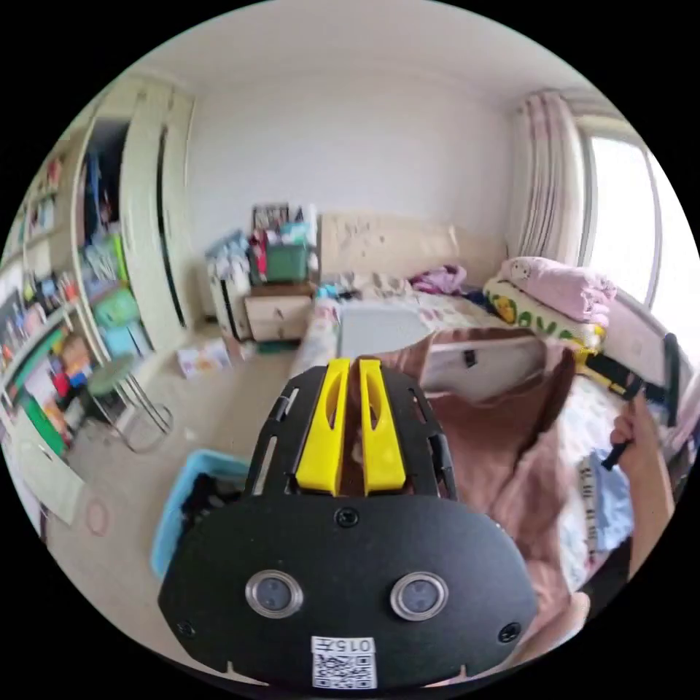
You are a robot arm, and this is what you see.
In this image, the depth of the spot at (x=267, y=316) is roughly 4.9 ft.
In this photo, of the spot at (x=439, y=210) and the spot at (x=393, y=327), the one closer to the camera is the spot at (x=393, y=327).
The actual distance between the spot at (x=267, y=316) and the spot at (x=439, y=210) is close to 6.1 ft.
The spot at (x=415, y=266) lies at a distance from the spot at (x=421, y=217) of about 1.6 ft.
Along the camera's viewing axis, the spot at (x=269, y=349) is 5.4 ft out.
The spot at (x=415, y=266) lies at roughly 5.8 ft from the camera.
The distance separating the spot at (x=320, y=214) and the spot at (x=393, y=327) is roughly 4.4 ft.
